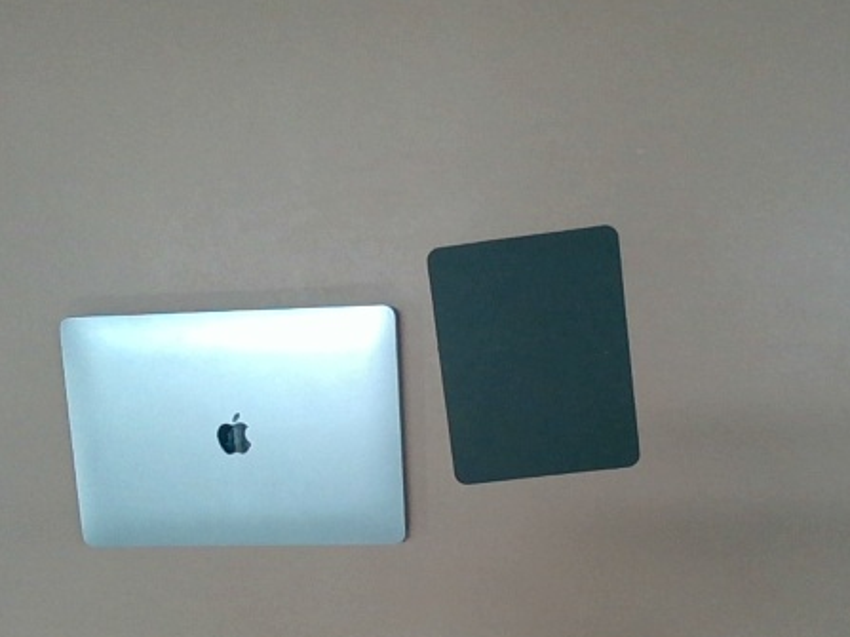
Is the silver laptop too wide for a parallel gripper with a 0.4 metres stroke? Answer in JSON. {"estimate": false}
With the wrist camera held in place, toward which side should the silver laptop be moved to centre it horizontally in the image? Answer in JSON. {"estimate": "right"}
